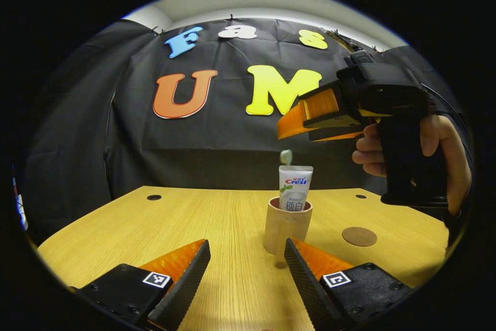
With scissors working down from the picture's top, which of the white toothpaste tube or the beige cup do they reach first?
the white toothpaste tube

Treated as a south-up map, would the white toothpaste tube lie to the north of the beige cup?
no

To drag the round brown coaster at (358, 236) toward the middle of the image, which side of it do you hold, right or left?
left

